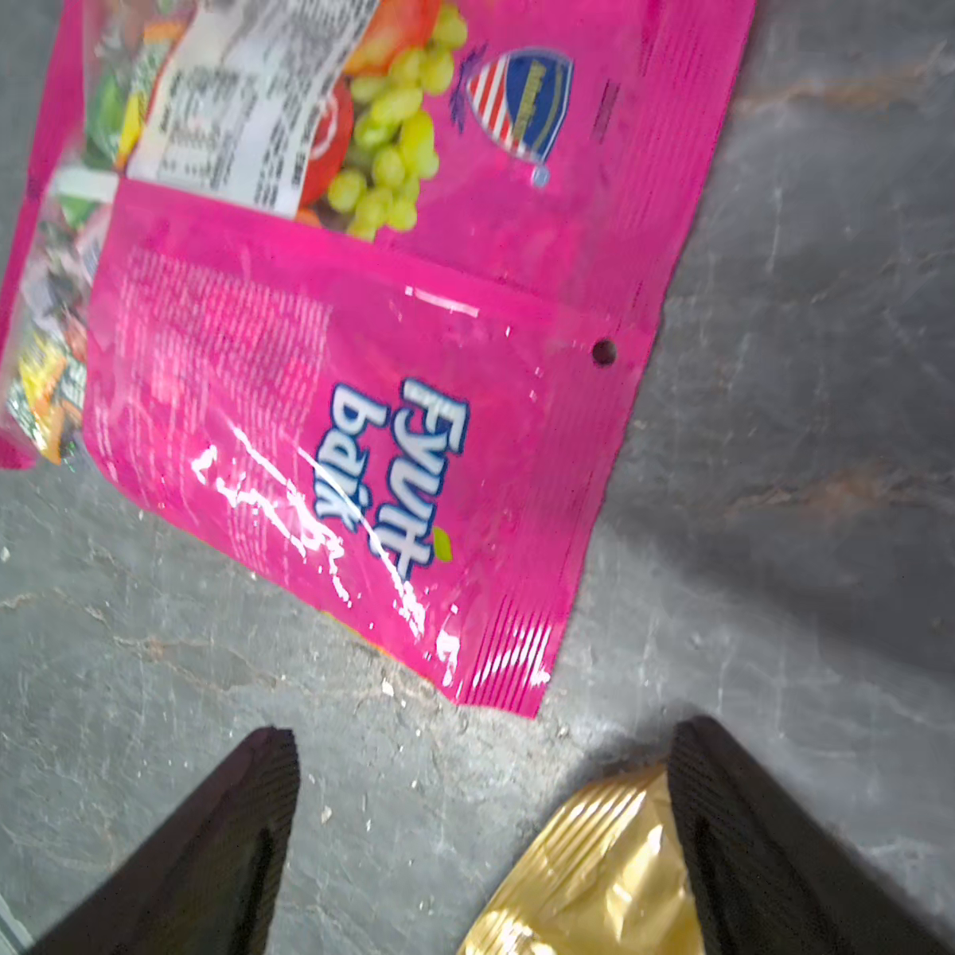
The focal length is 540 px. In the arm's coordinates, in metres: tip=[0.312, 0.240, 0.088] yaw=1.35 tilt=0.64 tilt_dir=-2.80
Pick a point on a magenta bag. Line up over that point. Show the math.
Magenta bag: at (364, 409)
Going straight down, the gripper lands at: (579, 653)
Offset right in the picture ≈ -0.059 m
Offset up in the picture ≈ 0.071 m
Picture right, in the arm's axes = (cos(yaw), sin(yaw)) = (cos(1.35), sin(1.35)) = (0.219, 0.976)
Picture up, in the arm's axes = (-sin(yaw), cos(yaw)) = (-0.976, 0.219)
Move = offset right · picture right + offset up · picture up = -0.059 · (0.219, 0.976) + 0.071 · (-0.976, 0.219) = (-0.082, -0.042) m
Goal = tip + move = (0.312, 0.240) + (-0.082, -0.042) = (0.230, 0.198) m
Distance to move = √((-0.082)² + (-0.042)²) = 0.092 m
Lined up before the move (within 0.02 m)? 0.092 ≥ 0.02, so no
